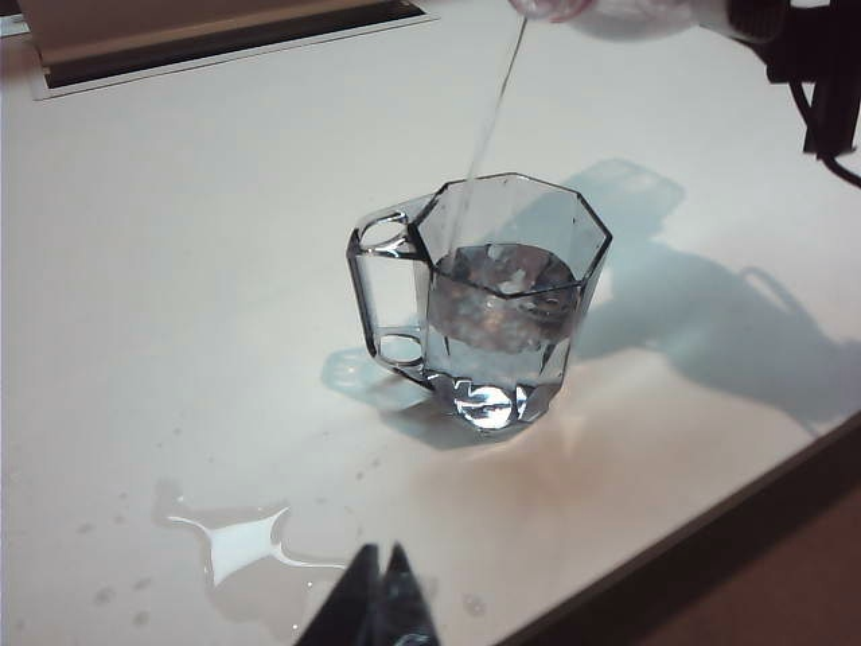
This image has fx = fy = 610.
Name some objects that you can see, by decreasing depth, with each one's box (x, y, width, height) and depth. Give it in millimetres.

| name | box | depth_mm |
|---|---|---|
| clear glass mug | [347, 174, 265, 261] | 291 |
| water puddle | [153, 482, 206, 161] | 253 |

